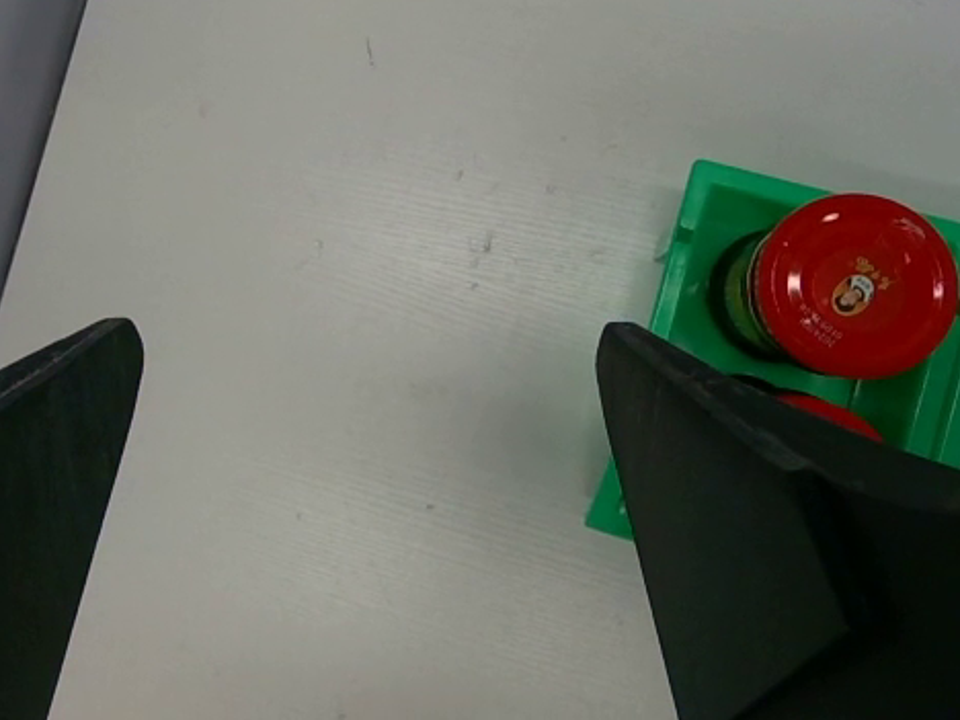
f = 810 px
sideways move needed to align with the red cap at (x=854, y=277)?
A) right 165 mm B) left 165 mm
A

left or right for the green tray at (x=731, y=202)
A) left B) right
B

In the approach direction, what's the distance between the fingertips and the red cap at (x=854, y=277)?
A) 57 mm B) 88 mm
B

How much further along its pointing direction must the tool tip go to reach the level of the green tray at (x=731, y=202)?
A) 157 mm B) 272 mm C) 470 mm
A

